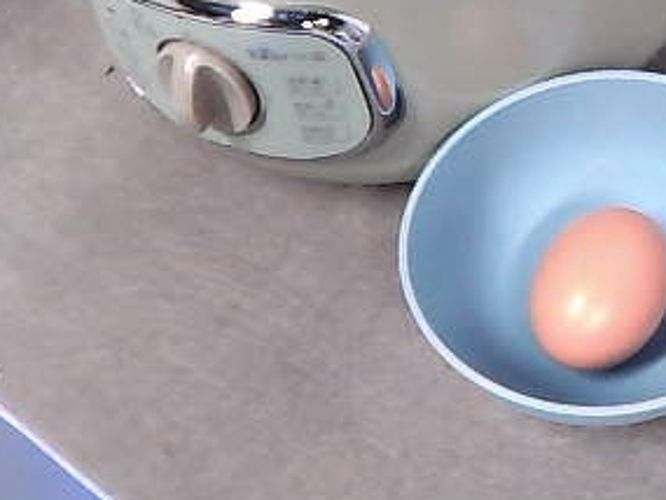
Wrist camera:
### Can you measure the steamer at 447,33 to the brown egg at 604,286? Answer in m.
0.093 m

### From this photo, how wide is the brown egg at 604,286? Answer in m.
0.041 m

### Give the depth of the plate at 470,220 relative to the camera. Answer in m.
0.374 m

